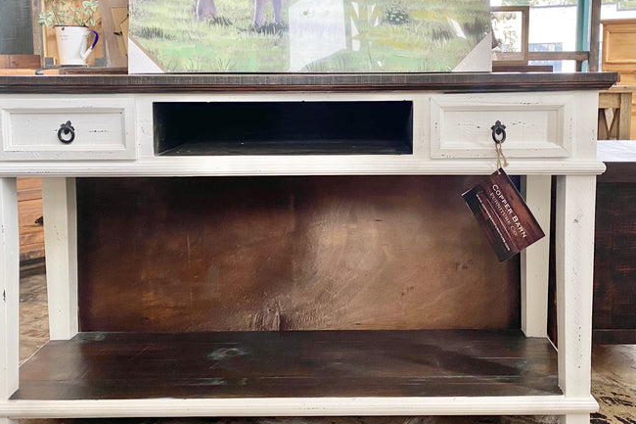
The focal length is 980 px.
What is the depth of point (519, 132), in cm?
200.7
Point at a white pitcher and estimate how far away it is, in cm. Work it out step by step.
Position in the image: (74, 44)
Edges: (59, 54), (95, 31)
Size in the image = √((95 − 59)² + (54 − 31)²) = 43 px
Physical size ≈ 11.6 cm
Depth = focal length × physical size / size in the image = 980 × 11.6 / 43 = 264.4 cm
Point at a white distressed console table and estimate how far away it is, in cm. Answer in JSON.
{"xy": [278, 146], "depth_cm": 212.8}
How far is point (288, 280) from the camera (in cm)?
241.9
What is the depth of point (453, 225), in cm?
240.4
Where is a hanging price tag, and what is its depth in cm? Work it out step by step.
Position in the image: (503, 214)
Edges: (482, 178), (522, 249)
Size in the image = √((522 − 482)² + (249 − 178)²) = 81 px
Physical size ≈ 16.6 cm
Depth = focal length × physical size / size in the image = 980 × 16.6 / 81 = 200.8 cm
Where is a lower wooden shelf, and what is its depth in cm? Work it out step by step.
Position in the image: (287, 365)
Edges: (21, 369), (557, 365)
Size in the image = √((557 − 21)² + (369 − 365)²) = 536 px
Physical size ≈ 120.9 cm
Depth = focal length × physical size / size in the image = 980 × 120.9 / 536 = 221.0 cm
